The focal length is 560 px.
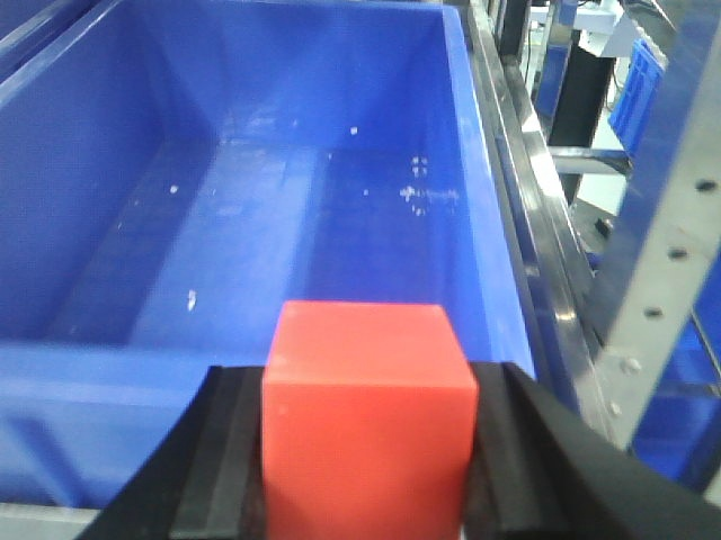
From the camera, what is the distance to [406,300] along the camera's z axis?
0.493 metres

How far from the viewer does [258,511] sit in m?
0.077

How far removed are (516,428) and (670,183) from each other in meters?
0.312

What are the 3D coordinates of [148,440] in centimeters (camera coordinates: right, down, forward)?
(-9.9, 8.8, 26.3)

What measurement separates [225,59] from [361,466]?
0.608 m

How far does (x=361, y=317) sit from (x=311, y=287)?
0.402 m

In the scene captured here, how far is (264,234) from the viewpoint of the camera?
55.8 cm

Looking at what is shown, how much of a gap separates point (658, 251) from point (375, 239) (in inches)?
10.23

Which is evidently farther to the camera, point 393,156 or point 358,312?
point 393,156

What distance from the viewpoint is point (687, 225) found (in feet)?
1.177

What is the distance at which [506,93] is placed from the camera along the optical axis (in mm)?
817

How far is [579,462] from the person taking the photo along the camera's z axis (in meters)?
0.074

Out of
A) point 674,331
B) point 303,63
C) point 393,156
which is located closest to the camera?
point 674,331

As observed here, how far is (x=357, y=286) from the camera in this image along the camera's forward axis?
1.666ft

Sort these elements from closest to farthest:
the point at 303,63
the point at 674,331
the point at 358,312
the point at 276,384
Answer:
the point at 276,384, the point at 358,312, the point at 674,331, the point at 303,63

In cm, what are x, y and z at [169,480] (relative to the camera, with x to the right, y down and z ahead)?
(-2.6, 3.1, 7.7)

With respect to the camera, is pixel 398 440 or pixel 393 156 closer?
pixel 398 440

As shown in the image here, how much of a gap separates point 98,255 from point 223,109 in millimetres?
235

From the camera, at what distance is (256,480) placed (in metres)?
0.080

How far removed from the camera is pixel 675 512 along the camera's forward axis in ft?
0.209

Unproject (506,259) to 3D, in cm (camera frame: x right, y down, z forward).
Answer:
(7.6, 0.4, 29.1)

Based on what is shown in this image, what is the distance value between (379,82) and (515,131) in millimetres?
218
